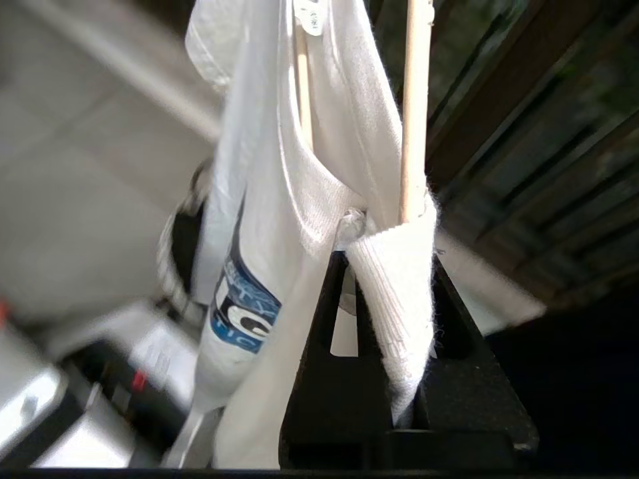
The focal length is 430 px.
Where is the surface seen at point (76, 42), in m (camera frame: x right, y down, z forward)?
(-0.862, -0.704, 1.583)

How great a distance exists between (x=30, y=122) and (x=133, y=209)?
1.486ft

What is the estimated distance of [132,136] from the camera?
4.733 ft

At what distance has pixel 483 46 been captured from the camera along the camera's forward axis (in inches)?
32.60

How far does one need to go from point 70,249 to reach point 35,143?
1.297 feet

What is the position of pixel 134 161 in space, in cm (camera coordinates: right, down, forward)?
(-58.5, -24.8, 140.1)

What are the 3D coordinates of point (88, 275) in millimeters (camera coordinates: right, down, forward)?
(-626, 97, 1208)

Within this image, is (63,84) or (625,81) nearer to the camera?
(625,81)

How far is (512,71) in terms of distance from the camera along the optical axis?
80.2 cm

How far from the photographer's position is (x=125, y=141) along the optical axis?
56.29 inches

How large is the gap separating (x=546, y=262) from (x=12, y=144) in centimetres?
158.3

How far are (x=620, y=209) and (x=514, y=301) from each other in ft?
1.274

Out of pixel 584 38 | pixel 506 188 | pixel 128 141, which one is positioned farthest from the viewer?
pixel 128 141

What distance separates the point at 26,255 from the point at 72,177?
26.8 centimetres

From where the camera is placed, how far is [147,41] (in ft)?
4.706

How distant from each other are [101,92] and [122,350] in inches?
39.49

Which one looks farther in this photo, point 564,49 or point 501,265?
point 501,265

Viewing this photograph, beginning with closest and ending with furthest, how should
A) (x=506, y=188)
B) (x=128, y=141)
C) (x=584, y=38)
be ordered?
(x=584, y=38) → (x=506, y=188) → (x=128, y=141)

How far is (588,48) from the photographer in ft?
2.345

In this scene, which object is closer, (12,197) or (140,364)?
(140,364)

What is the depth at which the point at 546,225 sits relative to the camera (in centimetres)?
101.7

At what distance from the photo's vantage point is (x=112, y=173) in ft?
4.484

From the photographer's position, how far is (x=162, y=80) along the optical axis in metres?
1.399
